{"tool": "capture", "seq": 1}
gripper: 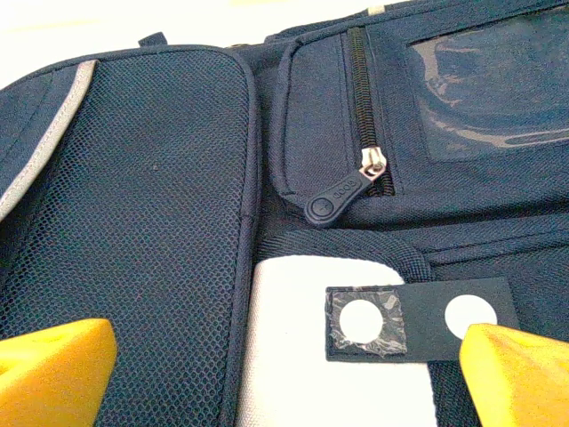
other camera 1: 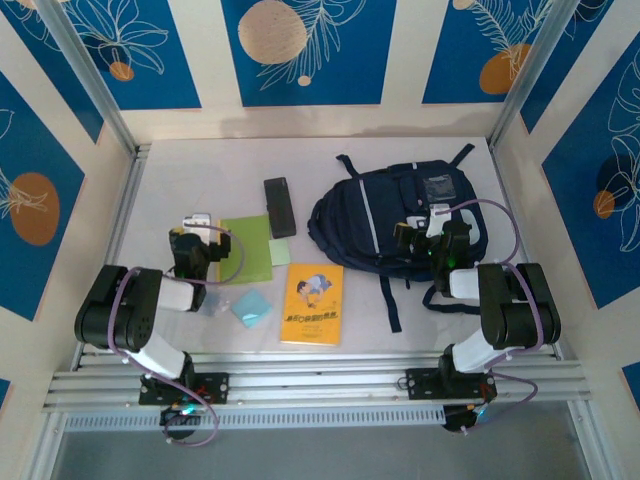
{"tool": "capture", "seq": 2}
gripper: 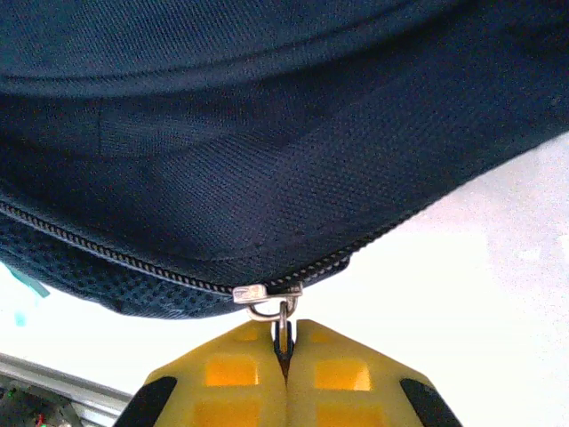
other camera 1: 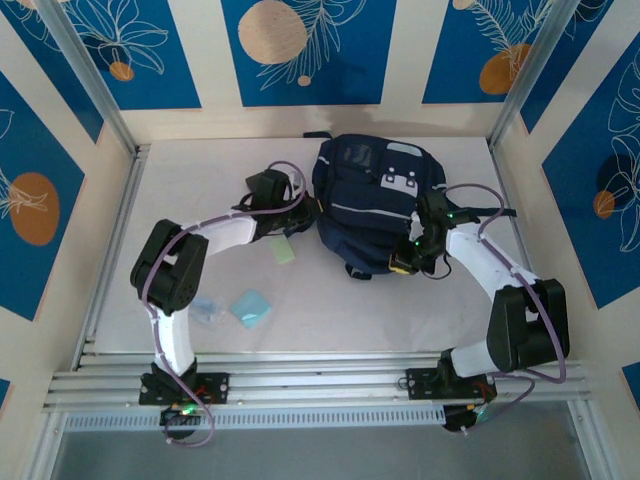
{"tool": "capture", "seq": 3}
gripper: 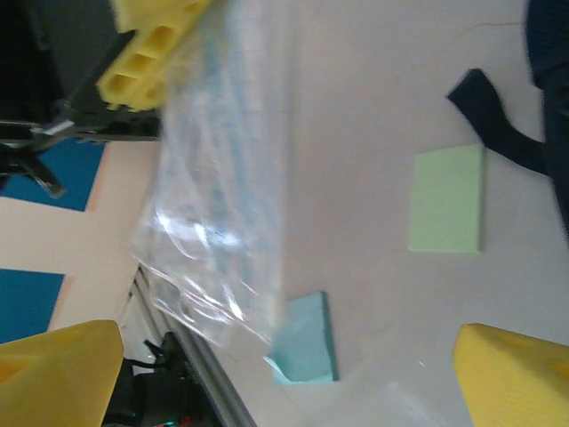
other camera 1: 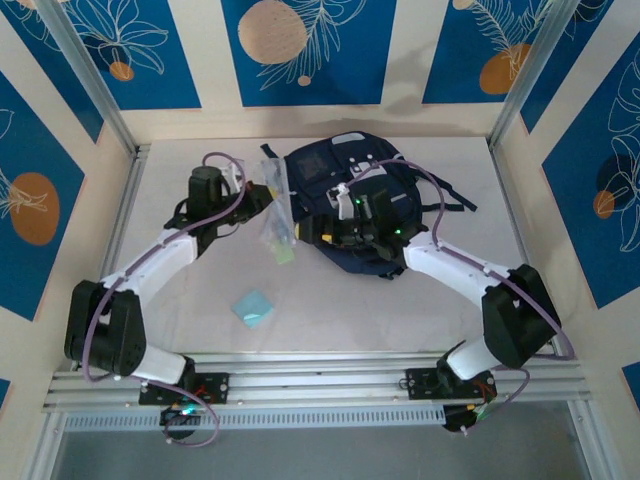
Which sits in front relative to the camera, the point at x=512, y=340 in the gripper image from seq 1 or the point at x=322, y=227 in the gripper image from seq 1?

The point at x=512, y=340 in the gripper image from seq 1.

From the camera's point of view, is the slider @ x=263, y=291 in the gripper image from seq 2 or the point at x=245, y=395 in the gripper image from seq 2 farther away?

The slider @ x=263, y=291 in the gripper image from seq 2.

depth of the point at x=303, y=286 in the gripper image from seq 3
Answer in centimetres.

Around 34.7 cm.

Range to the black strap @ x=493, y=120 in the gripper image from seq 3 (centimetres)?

Around 22.6 cm.

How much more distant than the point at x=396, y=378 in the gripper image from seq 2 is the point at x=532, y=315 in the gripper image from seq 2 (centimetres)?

Around 7.7 cm.

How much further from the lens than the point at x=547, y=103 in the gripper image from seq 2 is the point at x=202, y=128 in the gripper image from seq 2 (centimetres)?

Around 2.2 cm.

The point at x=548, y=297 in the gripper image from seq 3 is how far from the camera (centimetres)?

Around 19.7 cm.

